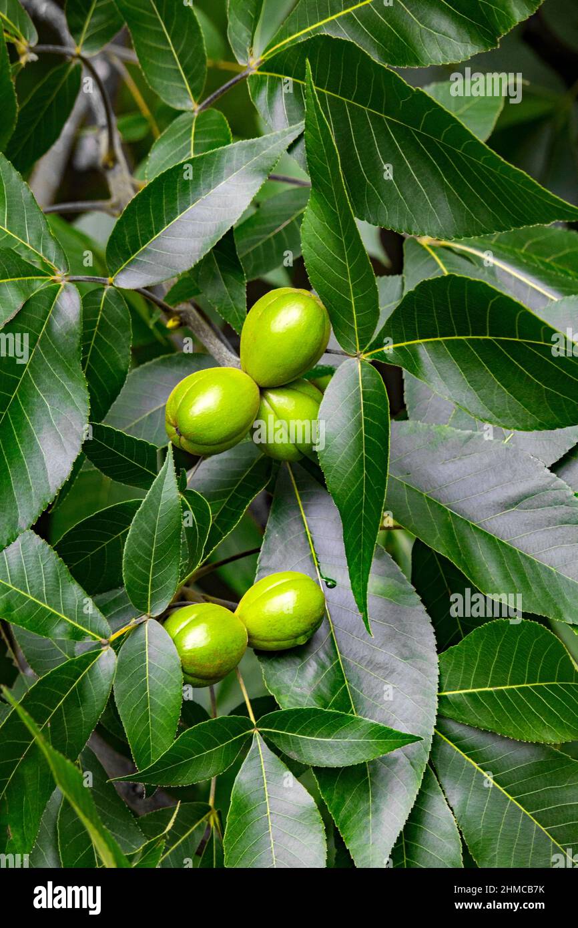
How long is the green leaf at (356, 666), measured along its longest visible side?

143 mm

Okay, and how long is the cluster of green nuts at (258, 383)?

66 mm

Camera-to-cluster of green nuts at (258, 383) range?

400 mm

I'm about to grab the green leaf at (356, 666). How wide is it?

59 mm

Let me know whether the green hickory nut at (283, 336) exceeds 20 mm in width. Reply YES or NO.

YES

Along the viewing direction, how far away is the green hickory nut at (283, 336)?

386 mm

